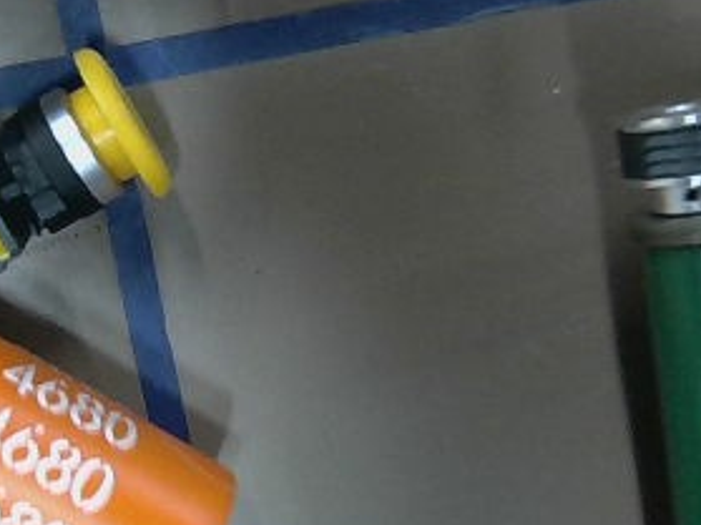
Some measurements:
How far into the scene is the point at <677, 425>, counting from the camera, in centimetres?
26.5 centimetres
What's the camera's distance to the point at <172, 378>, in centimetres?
30.6 centimetres
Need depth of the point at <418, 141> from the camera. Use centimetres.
30.7 centimetres
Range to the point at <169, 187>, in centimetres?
27.4 centimetres
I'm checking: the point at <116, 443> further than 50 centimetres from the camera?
nope
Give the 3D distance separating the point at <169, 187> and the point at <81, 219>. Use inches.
0.9 inches
